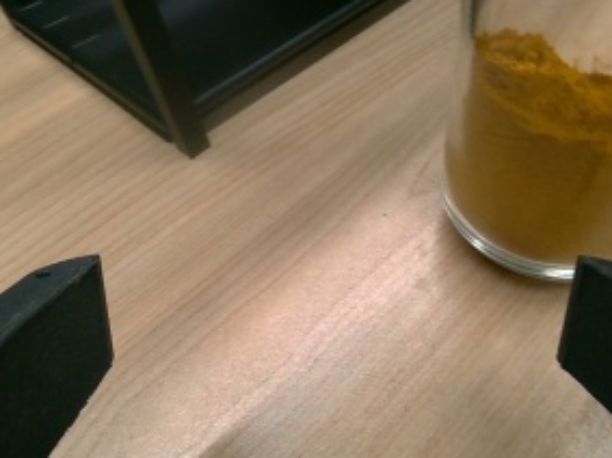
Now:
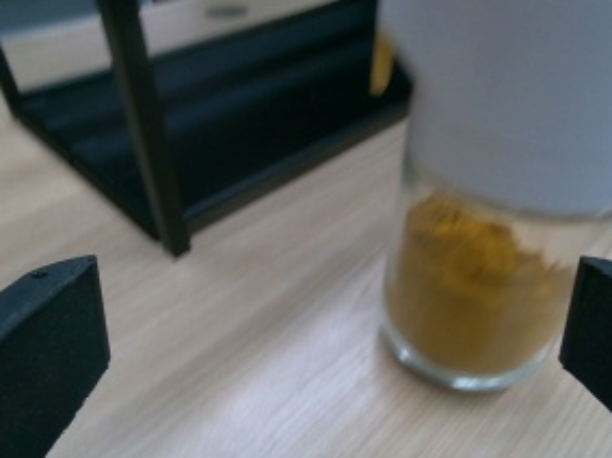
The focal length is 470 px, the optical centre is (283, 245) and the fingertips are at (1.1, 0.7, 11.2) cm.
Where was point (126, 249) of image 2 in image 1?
[137, 153]
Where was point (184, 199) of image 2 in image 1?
[194, 90]
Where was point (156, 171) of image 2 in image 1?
[152, 67]
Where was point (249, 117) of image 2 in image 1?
out of view
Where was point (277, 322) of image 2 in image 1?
[312, 221]
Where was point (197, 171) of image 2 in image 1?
[209, 58]
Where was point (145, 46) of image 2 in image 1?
out of view
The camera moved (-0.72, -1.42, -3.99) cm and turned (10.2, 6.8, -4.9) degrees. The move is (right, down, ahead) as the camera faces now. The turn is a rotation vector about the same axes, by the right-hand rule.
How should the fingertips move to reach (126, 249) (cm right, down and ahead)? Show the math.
In image 1: (137, 153)
Lens distortion: small
Without the rotation = (137, 153) rotated by (-10.2, -6.8, 4.9) degrees = (82, 221)
Shift in x = 82 - 126 = -44 px
Pixels from centre = 82 - 283 = -201 px
Depth = (focal length × move right - pixels from centre × move ahead) / shift = (470 × (-0.72) - (-201) × (-3.99)) / (-44) = (-338.4 - 801.99) / (-44) = -1140.39 / (-44) = 25.9 cm
Right of the camera = (x - centre x) × depth / focal length = (126 - 283) × 25.9 / 470 = -8.7 cm
Down from the camera = (y - centre y) × depth / focal length = (249 - 245) × 25.9 / 470 = 0.2 cm
From the fingertips = (right, down, depth) - fingertips = (-8.7, 0.2, 25.9) - (1.1, 0.7, 11.2) = (-9.8, -0.5, 14.7) cm
Is that point where the fingertips would close? no
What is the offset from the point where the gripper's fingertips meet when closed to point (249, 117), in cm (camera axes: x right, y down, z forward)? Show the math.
In image 1: out of view, so can't triangulate
Depth ≈ 35.5 cm
Right of the camera = (x - centre x) × depth / focal length = (249 - 283) × 35.5 / 470 = -2.6 cm
Down from the camera = (y - centre y) × depth / focal length = (117 - 245) × 35.5 / 470 = -9.7 cm
From the fingertips = (right, down, depth) - fingertips = (-2.6, -9.7, 35.5) - (1.1, 0.7, 11.2) = (-3.7, -10.4, 24.3) cm
Is that point where the fingertips would close? no
